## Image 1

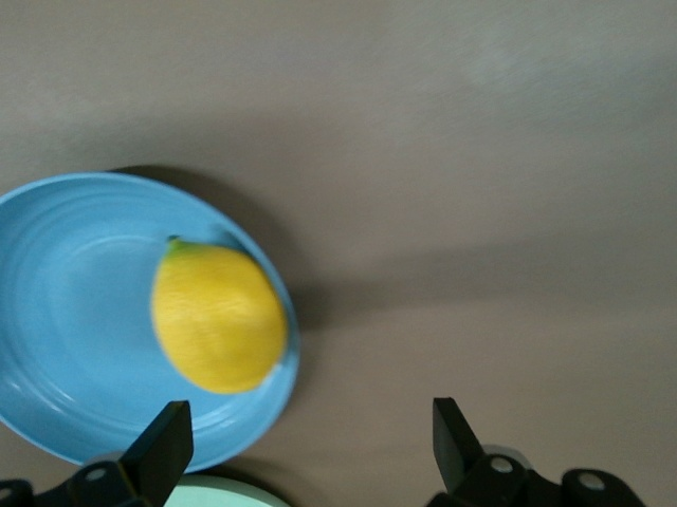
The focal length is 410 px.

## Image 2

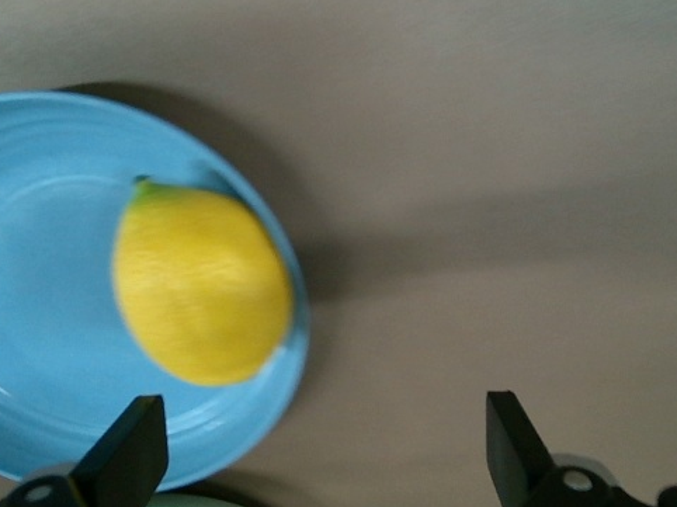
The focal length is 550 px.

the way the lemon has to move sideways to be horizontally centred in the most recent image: right.
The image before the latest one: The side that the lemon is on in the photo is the left.
